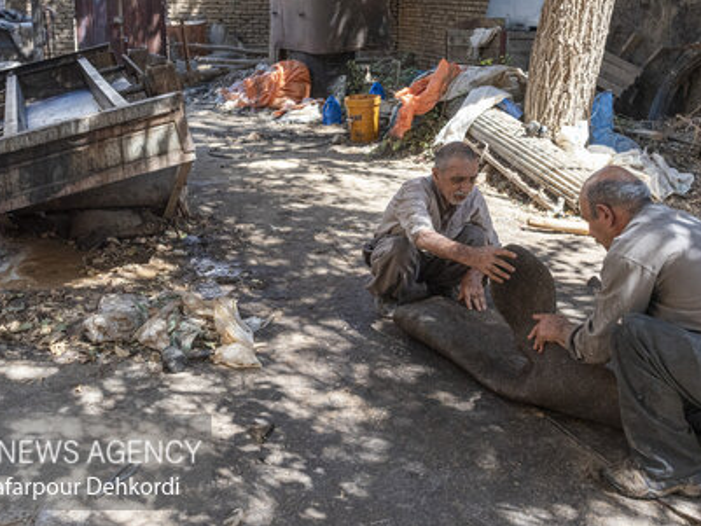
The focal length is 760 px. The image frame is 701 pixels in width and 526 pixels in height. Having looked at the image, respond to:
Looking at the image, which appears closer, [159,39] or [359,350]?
[359,350]

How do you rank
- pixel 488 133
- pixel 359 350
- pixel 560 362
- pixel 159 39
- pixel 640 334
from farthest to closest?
pixel 159 39
pixel 488 133
pixel 359 350
pixel 560 362
pixel 640 334

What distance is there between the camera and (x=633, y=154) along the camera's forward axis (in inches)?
308

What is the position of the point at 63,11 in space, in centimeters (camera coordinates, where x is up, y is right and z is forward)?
(516, -587, 1557)

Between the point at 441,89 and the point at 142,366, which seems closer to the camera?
the point at 142,366

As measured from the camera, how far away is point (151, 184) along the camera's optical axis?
5.57 meters

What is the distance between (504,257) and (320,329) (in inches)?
52.3

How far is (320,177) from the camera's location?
828 centimetres

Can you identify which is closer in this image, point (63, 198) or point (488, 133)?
point (63, 198)

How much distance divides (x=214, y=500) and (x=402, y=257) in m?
1.80

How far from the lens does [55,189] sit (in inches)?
190

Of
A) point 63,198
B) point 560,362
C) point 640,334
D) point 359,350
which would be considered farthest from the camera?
point 63,198

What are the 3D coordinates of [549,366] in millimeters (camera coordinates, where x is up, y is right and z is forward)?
(-478, 926, 3513)

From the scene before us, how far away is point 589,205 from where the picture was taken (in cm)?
304

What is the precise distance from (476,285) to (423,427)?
1.03m

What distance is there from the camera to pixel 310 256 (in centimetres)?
585

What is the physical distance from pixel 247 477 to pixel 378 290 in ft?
5.40

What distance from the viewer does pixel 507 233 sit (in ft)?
21.6

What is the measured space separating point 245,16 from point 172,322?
14008mm

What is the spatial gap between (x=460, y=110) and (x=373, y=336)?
4.78 metres

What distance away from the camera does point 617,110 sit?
10672 millimetres

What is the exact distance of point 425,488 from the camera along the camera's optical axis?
3.10 metres

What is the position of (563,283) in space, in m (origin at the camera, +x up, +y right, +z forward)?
(-0.15, 1.51, 5.35)
